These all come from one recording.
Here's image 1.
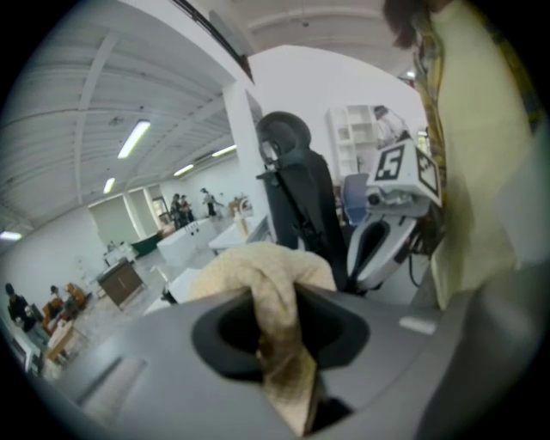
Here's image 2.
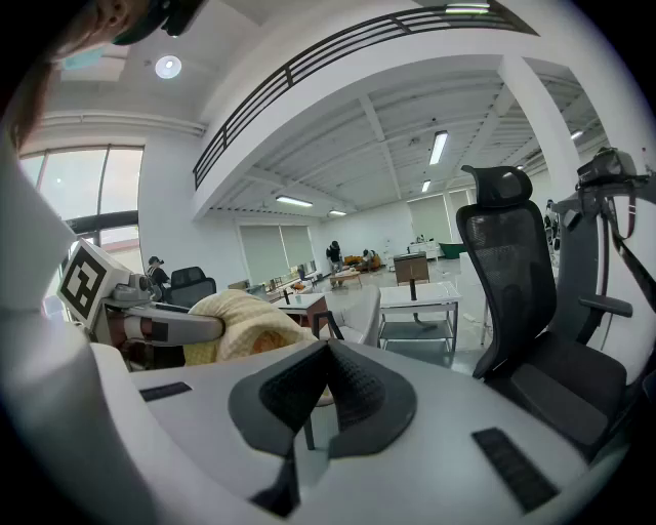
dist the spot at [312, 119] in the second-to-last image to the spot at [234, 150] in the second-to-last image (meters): 3.36
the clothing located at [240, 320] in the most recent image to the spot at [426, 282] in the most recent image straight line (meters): 3.95
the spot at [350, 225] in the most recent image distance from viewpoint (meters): 5.88
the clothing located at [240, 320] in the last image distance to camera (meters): 0.15
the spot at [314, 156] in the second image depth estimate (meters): 2.34
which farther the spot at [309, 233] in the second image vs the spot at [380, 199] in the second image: spot at [309, 233] in the second image
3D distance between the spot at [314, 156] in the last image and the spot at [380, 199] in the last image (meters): 3.54
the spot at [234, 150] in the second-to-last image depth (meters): 4.30
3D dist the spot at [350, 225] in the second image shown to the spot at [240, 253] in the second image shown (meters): 3.99
